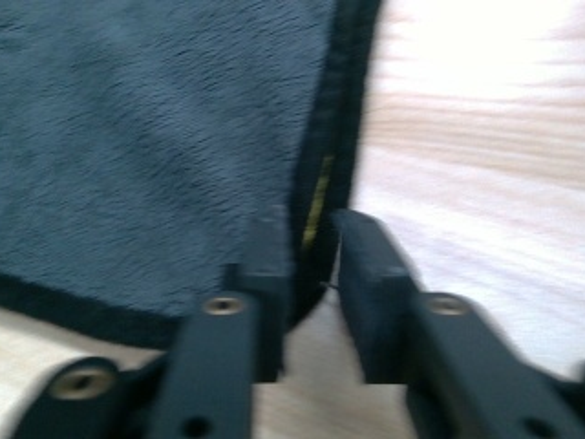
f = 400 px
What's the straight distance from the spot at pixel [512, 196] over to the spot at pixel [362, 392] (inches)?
2.9 inches

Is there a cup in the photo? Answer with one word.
No

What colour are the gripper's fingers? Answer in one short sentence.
The gripper's fingers are black.

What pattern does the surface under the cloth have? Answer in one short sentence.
It has a pale wood-grain pattern.

